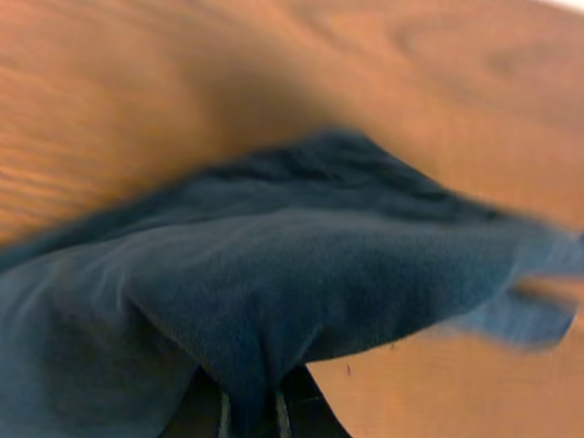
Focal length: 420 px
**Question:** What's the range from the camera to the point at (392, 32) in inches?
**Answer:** 14.9 inches

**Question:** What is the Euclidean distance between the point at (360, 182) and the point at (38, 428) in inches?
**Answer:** 10.4 inches

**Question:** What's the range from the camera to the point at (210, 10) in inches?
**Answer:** 12.8 inches

